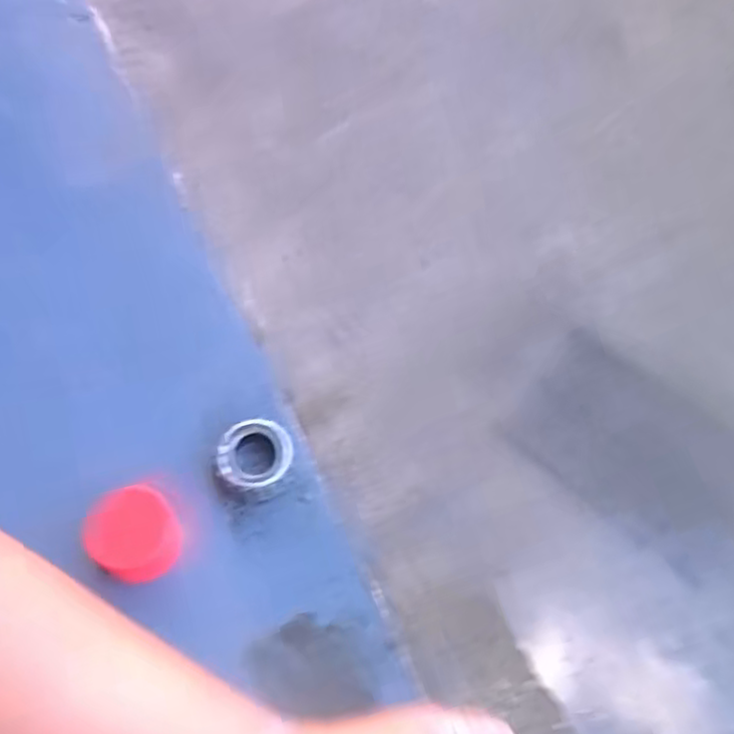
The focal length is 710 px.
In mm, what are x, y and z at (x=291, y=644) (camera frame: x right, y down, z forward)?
(-59, 218, 561)

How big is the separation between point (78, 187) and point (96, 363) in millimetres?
245

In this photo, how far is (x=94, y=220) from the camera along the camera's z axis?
77.9cm

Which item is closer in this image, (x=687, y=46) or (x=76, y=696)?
(x=76, y=696)

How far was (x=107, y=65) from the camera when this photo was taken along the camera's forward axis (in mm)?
901

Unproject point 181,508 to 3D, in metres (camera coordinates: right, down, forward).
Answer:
(-0.157, 0.119, 0.602)

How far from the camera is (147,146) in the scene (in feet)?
2.66

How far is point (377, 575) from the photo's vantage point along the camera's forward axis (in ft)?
1.94

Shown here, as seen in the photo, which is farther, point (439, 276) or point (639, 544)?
point (439, 276)

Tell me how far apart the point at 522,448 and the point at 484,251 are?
0.22 m

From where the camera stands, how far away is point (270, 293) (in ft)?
2.37

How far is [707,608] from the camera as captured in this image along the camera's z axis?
591 millimetres

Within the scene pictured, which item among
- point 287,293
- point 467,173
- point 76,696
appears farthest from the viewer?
point 467,173

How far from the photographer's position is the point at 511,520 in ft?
2.03

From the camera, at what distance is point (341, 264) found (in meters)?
0.74

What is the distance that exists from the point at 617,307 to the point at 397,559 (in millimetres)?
348

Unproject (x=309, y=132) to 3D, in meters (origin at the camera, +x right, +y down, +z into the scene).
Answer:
(-0.067, -0.275, 0.831)

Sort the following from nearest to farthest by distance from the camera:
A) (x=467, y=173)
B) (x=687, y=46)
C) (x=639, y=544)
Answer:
(x=639, y=544), (x=467, y=173), (x=687, y=46)

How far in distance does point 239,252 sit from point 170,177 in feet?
0.44

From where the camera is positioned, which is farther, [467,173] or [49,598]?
[467,173]

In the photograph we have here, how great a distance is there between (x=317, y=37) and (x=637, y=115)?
410 mm

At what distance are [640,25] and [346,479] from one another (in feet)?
2.42

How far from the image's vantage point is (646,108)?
874mm
